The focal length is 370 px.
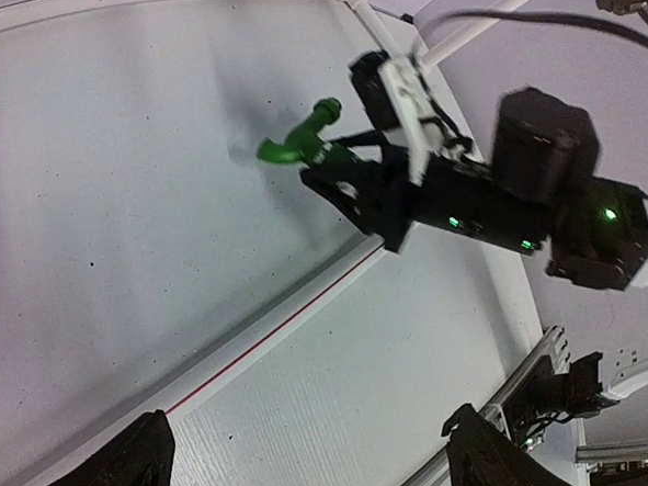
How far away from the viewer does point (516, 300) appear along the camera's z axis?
1.943 feet

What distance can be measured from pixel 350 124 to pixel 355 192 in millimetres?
204

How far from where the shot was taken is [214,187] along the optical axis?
1.063 feet

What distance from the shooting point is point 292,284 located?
34.0cm

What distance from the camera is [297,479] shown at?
28.1 cm

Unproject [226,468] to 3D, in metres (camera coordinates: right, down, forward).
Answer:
(-0.076, 0.178, 0.251)

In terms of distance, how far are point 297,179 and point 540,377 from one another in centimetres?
49.6

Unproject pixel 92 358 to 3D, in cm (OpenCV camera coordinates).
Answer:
(-16.4, 8.2, 22.2)

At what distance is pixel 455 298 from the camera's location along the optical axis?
0.482m

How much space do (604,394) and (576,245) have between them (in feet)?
1.124

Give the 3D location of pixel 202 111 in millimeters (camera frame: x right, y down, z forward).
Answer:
(-119, -130, 339)

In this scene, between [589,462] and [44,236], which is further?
[589,462]

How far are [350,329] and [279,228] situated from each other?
0.398 ft

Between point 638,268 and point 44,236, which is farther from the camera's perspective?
point 44,236

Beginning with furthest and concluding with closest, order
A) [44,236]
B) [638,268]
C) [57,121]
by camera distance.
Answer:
[57,121]
[44,236]
[638,268]

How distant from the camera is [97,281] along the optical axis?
0.790ft

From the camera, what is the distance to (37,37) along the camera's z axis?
248 mm

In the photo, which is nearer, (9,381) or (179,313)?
(9,381)

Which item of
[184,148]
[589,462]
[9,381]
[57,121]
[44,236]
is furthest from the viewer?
[589,462]

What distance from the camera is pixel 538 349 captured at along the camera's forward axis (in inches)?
22.80

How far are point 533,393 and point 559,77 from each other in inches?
22.01

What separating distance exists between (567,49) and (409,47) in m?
0.312

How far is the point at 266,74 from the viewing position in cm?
40.7
